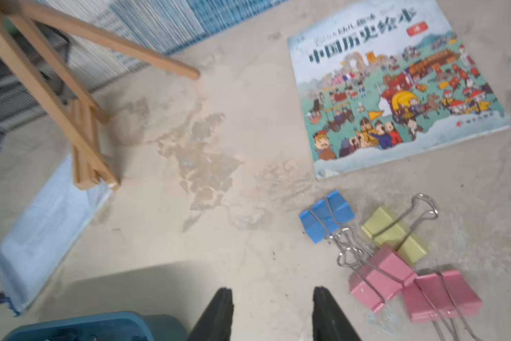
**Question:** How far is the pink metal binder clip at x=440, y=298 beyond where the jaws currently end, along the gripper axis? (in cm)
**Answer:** 6.4 cm.

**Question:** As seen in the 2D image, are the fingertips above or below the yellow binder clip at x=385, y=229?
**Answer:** Below.

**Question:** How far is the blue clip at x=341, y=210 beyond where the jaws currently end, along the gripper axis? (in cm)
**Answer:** 13.2 cm.

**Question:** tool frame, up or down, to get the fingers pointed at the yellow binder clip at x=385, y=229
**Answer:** Down.

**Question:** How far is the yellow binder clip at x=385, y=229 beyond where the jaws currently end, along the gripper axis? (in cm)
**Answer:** 11.3 cm.

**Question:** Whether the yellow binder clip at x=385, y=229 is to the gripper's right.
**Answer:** Yes.

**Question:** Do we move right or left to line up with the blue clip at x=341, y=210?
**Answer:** Right.

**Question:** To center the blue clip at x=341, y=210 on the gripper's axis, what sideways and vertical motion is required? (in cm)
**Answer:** 6.9 cm right, 5.2 cm down.

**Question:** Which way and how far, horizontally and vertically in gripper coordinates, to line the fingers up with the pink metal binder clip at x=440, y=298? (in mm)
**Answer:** 135 mm right, 83 mm down.

